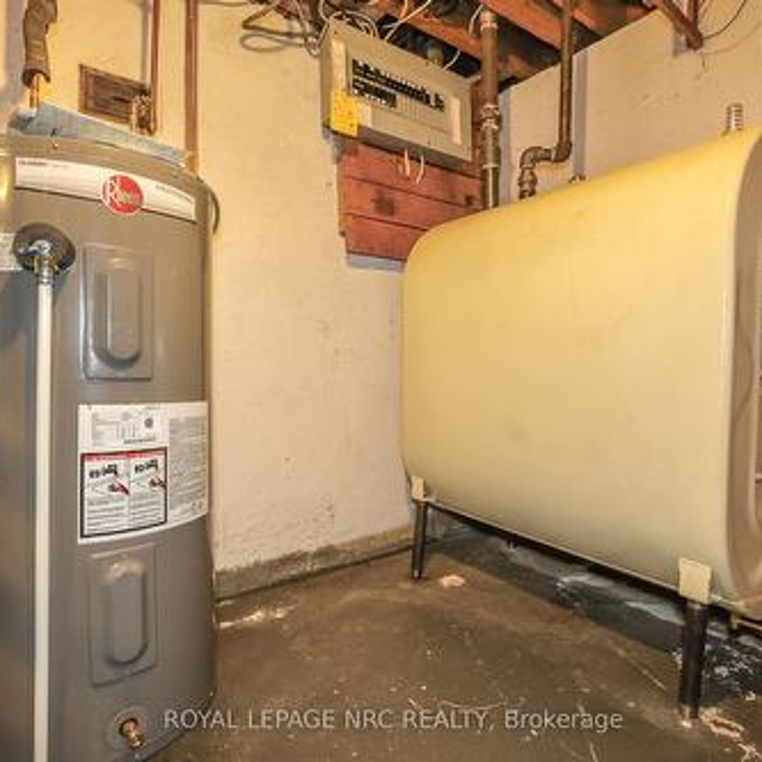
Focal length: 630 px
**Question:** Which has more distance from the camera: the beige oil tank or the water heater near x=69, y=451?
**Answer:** beige oil tank

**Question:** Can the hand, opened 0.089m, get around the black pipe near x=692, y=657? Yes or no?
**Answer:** yes

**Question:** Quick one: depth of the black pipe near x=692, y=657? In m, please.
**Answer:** 1.33

